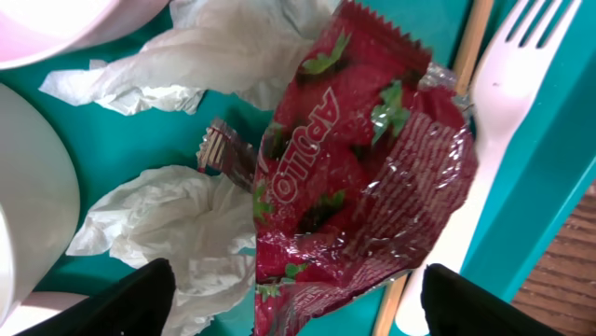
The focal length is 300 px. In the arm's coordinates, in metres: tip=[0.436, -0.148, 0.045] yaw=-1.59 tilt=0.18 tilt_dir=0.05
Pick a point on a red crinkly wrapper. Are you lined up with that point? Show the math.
Red crinkly wrapper: pixel (362, 188)
Where the gripper would land: (296, 275)
Error right in the image: about 0.016 m
Error up in the image: about 0.033 m
Image right, in the arm's axes = (cos(yaw), sin(yaw)) = (cos(-1.59), sin(-1.59)) = (-0.019, -1.000)
Image up, in the arm's axes = (-sin(yaw), cos(yaw)) = (1.000, -0.019)
Move = error right * image right + error up * image up = 0.016 * (-0.019, -1.000) + 0.033 * (1.000, -0.019) = (0.033, -0.017) m
Target = tip + move = (0.436, -0.148) + (0.033, -0.017) = (0.469, -0.165) m
Length of the move = sqrt(0.033^2 + (-0.017)^2) = 0.037 m
Lined up (within 0.02 m)? 0.037 >= 0.02, so no
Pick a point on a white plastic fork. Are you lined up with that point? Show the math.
White plastic fork: pixel (503, 102)
Where the gripper would land: (296, 275)
Error right in the image: about 0.077 m
Error up in the image: about 0.052 m
Image right, in the arm's axes = (cos(yaw), sin(yaw)) = (cos(-1.59), sin(-1.59)) = (-0.019, -1.000)
Image up, in the arm's axes = (-sin(yaw), cos(yaw)) = (1.000, -0.019)
Move = error right * image right + error up * image up = 0.077 * (-0.019, -1.000) + 0.052 * (1.000, -0.019) = (0.051, -0.078) m
Target = tip + move = (0.436, -0.148) + (0.051, -0.078) = (0.487, -0.226) m
Length of the move = sqrt(0.051^2 + (-0.078)^2) = 0.093 m
Lined up (within 0.02 m)? 0.093 >= 0.02, so no
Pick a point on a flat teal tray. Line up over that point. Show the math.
Flat teal tray: pixel (112, 140)
Where the gripper would land: (296, 275)
Error right in the image: about -0.083 m
Error up in the image: about 0.033 m
Image right, in the arm's axes = (cos(yaw), sin(yaw)) = (cos(-1.59), sin(-1.59)) = (-0.019, -1.000)
Image up, in the arm's axes = (-sin(yaw), cos(yaw)) = (1.000, -0.019)
Move = error right * image right + error up * image up = -0.083 * (-0.019, -1.000) + 0.033 * (1.000, -0.019) = (0.035, 0.082) m
Target = tip + move = (0.436, -0.148) + (0.035, 0.082) = (0.471, -0.066) m
Length of the move = sqrt(0.035^2 + 0.082^2) = 0.089 m
Already lined up (within 0.02 m)? 0.089 >= 0.02, so no
